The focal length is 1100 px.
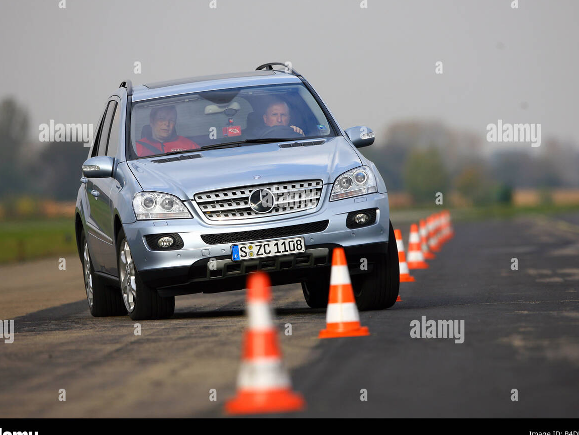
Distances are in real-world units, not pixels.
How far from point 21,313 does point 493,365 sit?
795cm

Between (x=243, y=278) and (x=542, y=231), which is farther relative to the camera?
(x=542, y=231)

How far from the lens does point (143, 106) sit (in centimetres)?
1083

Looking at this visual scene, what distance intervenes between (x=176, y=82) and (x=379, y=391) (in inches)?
250

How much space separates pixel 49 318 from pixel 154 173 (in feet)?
10.4

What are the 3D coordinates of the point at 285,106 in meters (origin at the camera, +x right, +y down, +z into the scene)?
(-0.04, -1.08, 10.76)

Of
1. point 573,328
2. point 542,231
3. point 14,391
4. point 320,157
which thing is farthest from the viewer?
point 542,231

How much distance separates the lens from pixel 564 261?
18.8 metres

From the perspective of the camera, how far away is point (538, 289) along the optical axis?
41.4 feet

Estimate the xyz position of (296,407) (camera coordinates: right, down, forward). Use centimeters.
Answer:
(4, 93, 540)

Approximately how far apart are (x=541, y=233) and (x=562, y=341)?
1115 inches

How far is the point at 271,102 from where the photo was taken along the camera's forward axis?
10.8 meters

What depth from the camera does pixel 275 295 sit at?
1400 centimetres

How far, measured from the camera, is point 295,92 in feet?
36.3

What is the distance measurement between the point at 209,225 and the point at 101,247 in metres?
2.21

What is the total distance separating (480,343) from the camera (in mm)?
7555

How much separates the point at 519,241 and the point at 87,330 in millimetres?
20982

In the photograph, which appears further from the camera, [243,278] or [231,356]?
[243,278]

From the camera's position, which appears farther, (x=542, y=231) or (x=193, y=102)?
(x=542, y=231)

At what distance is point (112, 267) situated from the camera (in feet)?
35.2

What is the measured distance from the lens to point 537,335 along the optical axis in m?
7.90

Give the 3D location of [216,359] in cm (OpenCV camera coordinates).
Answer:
(-48, 93, 723)
